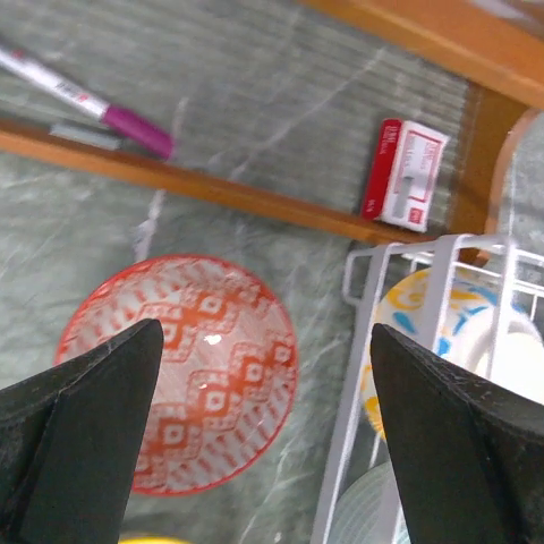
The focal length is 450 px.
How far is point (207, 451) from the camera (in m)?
0.233
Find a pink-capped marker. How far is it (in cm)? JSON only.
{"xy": [54, 85], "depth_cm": 23.4}
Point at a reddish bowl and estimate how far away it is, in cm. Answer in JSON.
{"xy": [190, 363], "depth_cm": 26.2}
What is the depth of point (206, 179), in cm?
25.2
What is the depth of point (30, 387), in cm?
8.7
